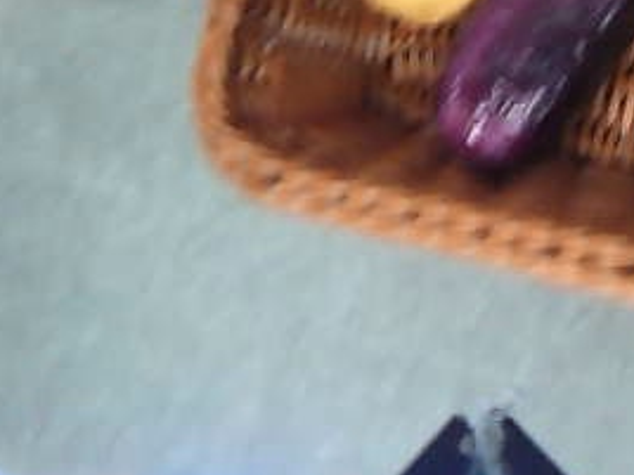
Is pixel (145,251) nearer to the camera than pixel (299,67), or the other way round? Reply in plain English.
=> Pixel (299,67) is closer.
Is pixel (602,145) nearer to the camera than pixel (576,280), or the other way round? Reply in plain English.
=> Pixel (576,280) is closer.
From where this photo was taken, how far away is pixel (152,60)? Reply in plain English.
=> That's 39.1 centimetres.
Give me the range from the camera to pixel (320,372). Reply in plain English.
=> 35.9 centimetres, roughly.
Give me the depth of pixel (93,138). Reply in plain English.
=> Somewhere near 40.0 centimetres.
